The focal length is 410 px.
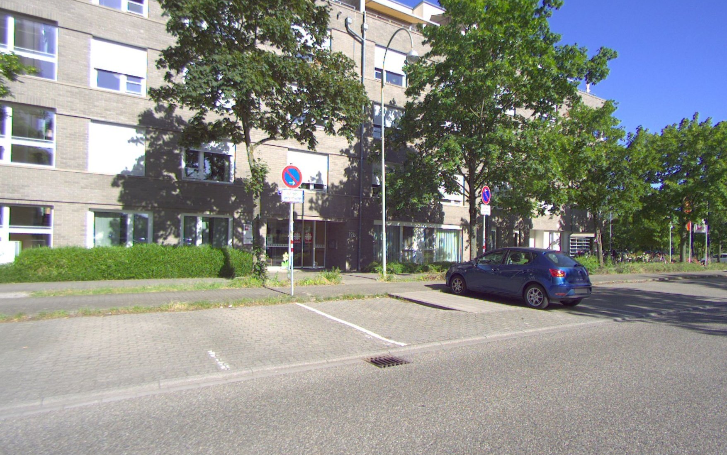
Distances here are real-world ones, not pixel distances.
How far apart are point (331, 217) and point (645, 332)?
45.6ft

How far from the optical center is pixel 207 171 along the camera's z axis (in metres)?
20.0

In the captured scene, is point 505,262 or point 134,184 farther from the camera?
point 134,184

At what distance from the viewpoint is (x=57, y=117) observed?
1383cm

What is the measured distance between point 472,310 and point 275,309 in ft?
13.6

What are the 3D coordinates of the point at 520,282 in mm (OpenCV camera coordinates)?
(3889, 1311, 10208)

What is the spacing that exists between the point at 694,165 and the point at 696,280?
12.7 metres

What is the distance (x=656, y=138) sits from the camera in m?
25.3

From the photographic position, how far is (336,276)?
1296 centimetres

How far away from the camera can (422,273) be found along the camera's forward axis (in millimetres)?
15156

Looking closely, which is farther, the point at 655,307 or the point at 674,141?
the point at 674,141

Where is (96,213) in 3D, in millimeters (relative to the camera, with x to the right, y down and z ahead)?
(-9712, -488, 14652)

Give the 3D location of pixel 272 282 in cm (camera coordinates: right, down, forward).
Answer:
(-263, 153, 1170)

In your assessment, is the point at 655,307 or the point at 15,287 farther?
the point at 655,307

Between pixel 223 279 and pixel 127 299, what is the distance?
3205 millimetres

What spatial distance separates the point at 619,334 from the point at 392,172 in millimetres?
11734

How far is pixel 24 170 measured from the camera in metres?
13.3

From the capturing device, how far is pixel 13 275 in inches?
424

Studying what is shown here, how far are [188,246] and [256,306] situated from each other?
5.99 m

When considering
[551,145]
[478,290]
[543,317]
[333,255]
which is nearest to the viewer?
[543,317]

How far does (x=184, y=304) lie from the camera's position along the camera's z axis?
8348 millimetres

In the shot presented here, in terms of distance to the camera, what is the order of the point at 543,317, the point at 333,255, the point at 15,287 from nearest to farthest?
the point at 543,317 < the point at 15,287 < the point at 333,255

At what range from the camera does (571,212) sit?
2991 cm
